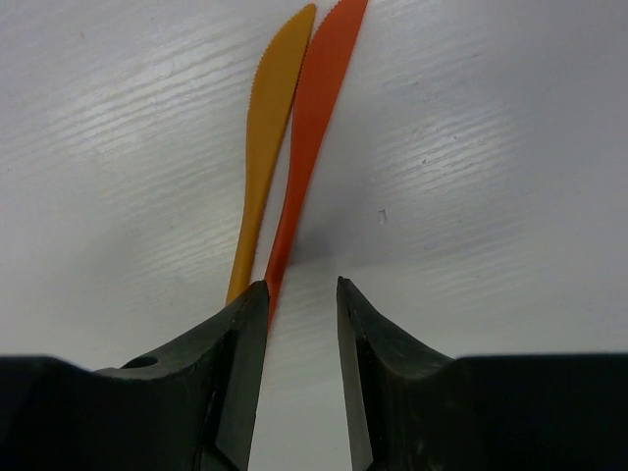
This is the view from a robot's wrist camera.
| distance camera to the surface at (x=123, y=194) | 14.8 cm |
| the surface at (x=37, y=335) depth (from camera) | 18.3 cm |
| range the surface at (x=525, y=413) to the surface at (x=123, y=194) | 15.2 cm |
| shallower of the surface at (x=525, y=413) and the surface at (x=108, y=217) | the surface at (x=525, y=413) |
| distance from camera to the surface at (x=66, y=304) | 17.3 cm |
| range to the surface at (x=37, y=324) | 18.0 cm |
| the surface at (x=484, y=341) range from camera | 17.6 cm |
